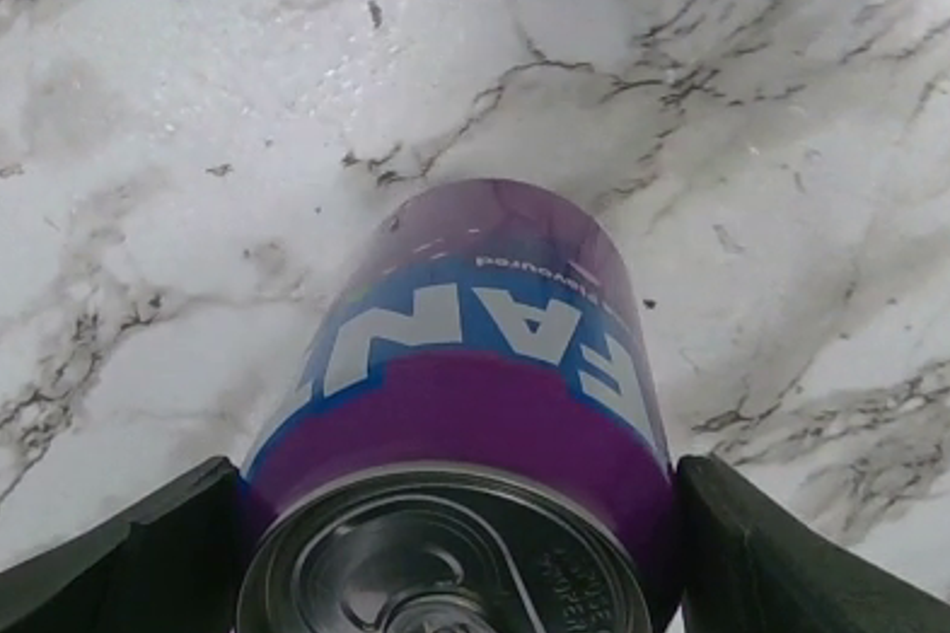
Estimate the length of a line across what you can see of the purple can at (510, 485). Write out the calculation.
Real span ≈ 5.9 cm
Edge pixels: (245, 485), (670, 485)
Span in pixels = 670 - 245 = 425 px
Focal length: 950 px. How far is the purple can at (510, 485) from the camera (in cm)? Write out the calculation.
Depth = focal length * real span / span in pixels = 950 * 5.9 / 425 = 13.2 cm
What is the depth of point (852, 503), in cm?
27.4
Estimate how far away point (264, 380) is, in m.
0.261
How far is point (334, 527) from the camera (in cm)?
11.3
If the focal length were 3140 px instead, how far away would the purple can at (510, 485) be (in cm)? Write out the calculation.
Depth = focal length * real span / span in pixels = 3140 * 5.9 / 425 = 43.6 cm
